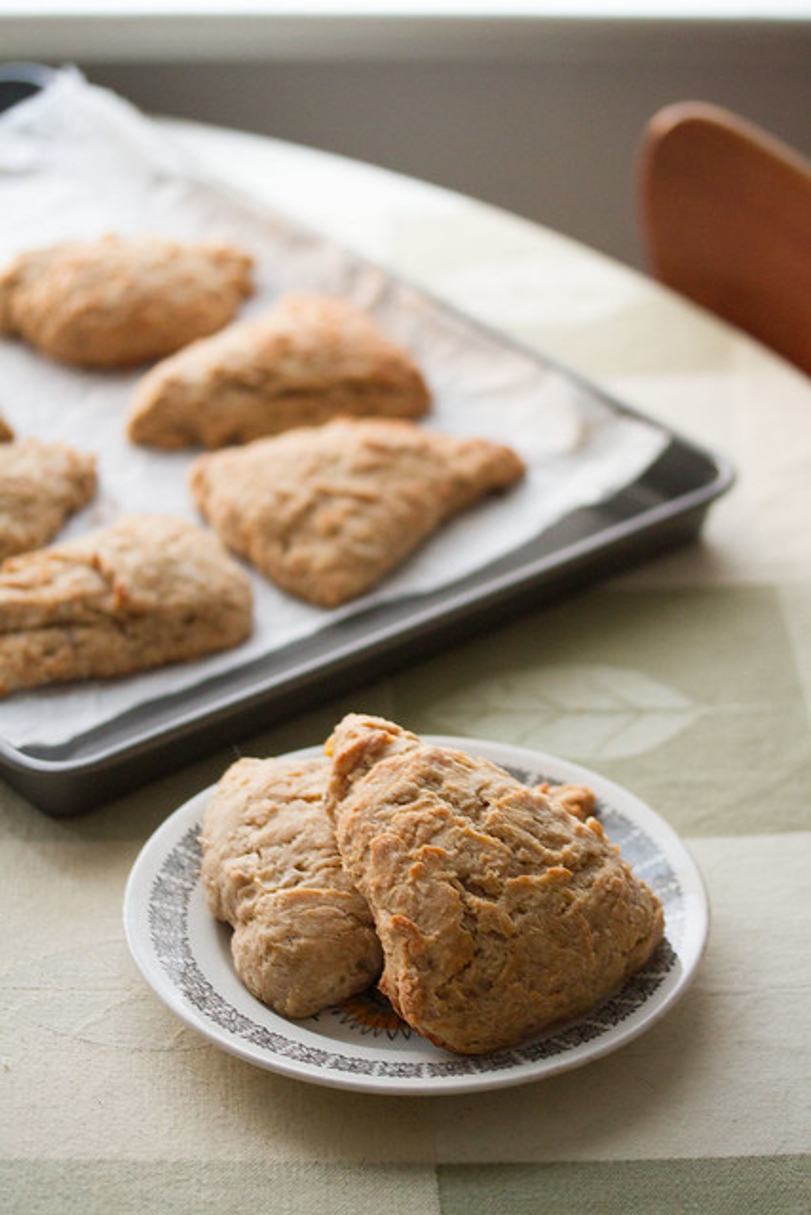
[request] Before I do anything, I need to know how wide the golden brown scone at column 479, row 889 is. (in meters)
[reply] ~0.074 m.
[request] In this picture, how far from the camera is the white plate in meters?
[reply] ~0.659 m.
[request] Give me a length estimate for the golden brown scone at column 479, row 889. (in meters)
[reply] ~0.107 m.
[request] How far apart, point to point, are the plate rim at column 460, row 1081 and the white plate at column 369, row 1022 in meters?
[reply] ~0.045 m.
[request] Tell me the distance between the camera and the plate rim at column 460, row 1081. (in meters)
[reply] ~0.624 m.
